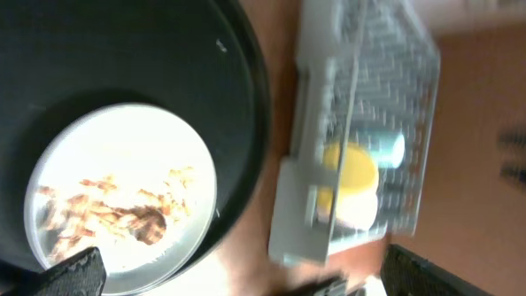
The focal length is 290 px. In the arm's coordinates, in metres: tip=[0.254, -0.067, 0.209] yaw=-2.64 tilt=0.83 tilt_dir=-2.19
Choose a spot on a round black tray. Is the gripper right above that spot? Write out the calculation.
Round black tray: at (64, 57)
Going straight down, the gripper lands at: (69, 173)
Error right in the image ≈ 0.002 m
Error up in the image ≈ 0.100 m
Image right, in the arm's axes = (cos(yaw), sin(yaw)) = (cos(-2.64), sin(-2.64)) = (-0.877, -0.481)
Image up, in the arm's axes = (-sin(yaw), cos(yaw)) = (0.481, -0.877)
Move = error right × image right + error up × image up = 0.002 × (-0.877, -0.481) + 0.100 × (0.481, -0.877) = (0.046, -0.089) m
Goal = tip + move = (0.254, -0.067) + (0.046, -0.089) = (0.300, -0.156) m
Length of the move = √(0.046² + (-0.089)²) = 0.100 m
Lined up (within 0.02 m)? 0.100 ≥ 0.02, so no
